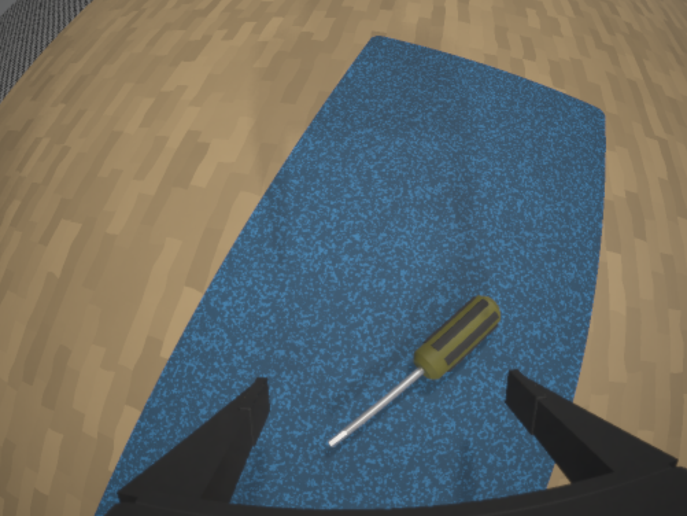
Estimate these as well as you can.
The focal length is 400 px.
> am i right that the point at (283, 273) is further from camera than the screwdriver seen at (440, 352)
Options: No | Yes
Yes
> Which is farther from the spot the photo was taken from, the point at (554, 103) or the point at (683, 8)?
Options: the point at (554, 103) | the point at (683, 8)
the point at (683, 8)
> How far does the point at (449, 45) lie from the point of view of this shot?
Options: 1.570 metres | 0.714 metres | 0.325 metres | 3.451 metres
0.325 metres
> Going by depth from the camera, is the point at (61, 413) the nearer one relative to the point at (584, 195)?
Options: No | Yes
Yes
